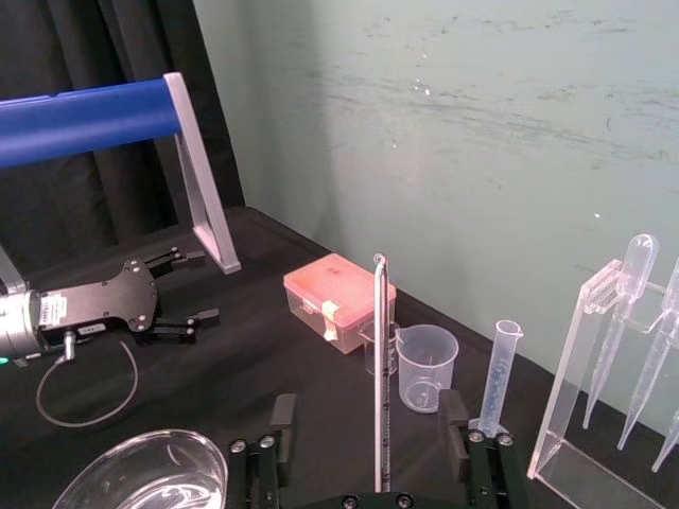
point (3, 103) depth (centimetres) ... 46.3
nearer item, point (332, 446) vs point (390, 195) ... point (332, 446)
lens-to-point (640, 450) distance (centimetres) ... 34.9
